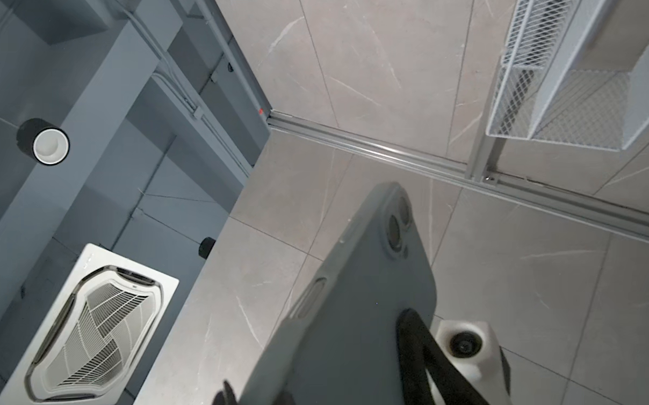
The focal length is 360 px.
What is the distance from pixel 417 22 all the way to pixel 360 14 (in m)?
0.09

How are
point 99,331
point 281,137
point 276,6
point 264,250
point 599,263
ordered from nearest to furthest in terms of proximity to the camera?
1. point 276,6
2. point 599,263
3. point 264,250
4. point 281,137
5. point 99,331

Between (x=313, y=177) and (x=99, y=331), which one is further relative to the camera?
(x=99, y=331)

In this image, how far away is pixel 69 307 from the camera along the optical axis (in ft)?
5.77

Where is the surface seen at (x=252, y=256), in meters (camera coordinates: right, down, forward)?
(-0.186, 0.127, 0.889)

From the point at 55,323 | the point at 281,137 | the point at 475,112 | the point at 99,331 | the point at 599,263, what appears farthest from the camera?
the point at 99,331

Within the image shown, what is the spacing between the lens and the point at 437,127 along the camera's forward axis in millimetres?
766

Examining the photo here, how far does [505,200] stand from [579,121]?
366mm

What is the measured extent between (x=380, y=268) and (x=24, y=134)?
1781 mm

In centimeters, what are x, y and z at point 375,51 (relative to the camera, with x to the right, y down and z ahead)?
(7.9, -24.0, 63.8)

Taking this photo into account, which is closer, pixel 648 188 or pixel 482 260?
pixel 648 188

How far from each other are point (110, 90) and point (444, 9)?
1985mm

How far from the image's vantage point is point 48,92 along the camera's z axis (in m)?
1.81

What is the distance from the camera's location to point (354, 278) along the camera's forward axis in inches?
5.49

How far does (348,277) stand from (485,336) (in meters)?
0.15

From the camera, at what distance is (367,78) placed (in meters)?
0.71

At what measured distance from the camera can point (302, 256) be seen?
0.86 meters

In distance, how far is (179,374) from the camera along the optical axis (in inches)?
32.02

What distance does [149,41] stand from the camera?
203.7 cm

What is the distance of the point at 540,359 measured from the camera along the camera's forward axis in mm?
722

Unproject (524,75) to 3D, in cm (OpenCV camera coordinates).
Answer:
(24.1, -15.0, 51.2)

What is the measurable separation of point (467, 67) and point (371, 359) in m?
0.55

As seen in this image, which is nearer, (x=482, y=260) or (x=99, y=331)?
(x=482, y=260)
